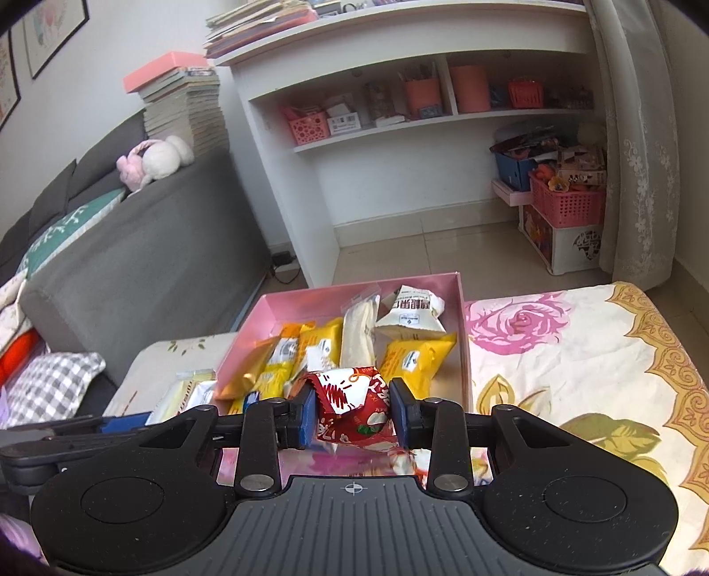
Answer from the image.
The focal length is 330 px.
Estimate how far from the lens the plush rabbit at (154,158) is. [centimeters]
68.5 cm

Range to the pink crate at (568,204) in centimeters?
69.5 cm

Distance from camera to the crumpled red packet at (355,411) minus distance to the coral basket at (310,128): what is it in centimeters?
-74.9 cm

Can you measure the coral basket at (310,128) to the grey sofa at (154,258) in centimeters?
57.3 cm

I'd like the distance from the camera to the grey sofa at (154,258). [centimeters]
64.8 cm

